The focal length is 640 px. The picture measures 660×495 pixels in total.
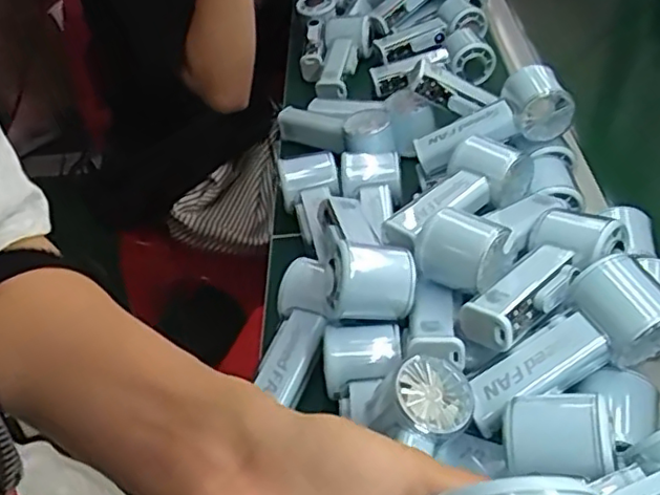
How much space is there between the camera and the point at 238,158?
964 millimetres

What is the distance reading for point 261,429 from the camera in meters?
0.204

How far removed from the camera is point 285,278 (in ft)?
1.792

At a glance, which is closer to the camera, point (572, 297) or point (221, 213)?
point (572, 297)

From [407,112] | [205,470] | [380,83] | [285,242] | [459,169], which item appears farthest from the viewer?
[380,83]

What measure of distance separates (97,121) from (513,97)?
2.208 ft

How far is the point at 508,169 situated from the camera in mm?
549

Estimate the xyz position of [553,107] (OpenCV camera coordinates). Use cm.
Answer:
(21.0, -13.2, 59.8)

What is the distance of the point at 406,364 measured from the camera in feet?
1.413

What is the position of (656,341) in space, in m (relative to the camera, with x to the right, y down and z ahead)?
(0.211, 0.061, 0.409)

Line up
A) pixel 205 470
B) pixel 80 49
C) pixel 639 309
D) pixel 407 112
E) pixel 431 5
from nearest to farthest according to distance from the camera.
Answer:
pixel 205 470
pixel 639 309
pixel 407 112
pixel 431 5
pixel 80 49

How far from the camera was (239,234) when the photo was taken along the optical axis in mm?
971

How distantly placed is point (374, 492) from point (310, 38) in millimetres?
767

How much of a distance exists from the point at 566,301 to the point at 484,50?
0.438 meters

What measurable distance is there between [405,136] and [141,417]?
52.1 centimetres

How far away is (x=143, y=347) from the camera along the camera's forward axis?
10.17 inches

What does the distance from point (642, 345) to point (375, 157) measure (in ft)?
1.059

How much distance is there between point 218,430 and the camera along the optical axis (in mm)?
207

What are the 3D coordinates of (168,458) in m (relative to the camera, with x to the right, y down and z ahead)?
(-0.052, 0.068, 0.206)

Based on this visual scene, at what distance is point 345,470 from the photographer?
0.196 meters

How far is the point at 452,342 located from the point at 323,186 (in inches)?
10.18

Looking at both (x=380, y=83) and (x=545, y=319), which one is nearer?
(x=545, y=319)

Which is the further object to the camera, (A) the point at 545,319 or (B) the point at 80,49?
(B) the point at 80,49
